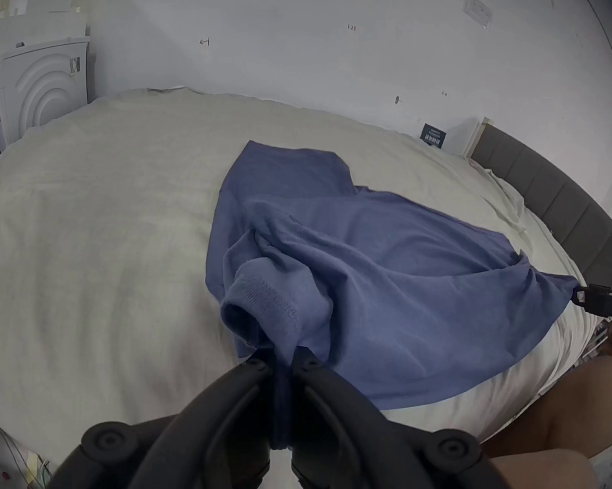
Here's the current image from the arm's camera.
**How far does pixel (486, 204) sit from pixel (457, 212) (centimeters)?**
26.8

**Quick one: pixel (234, 392) nearer the lens than pixel (486, 204)? Answer yes or no.**
yes

**Give me the depth of pixel (266, 149). (Unit: centimeters)**
38.3

**How much more depth does pixel (122, 279) have than pixel (128, 331) (centimeters)?**
2.7

**Out of pixel (457, 212) and pixel (178, 191), which is closer in?**
pixel (178, 191)

**What is the true 3D distance from pixel (266, 149) to pixel (234, 392) (centimeters)?**
38.5

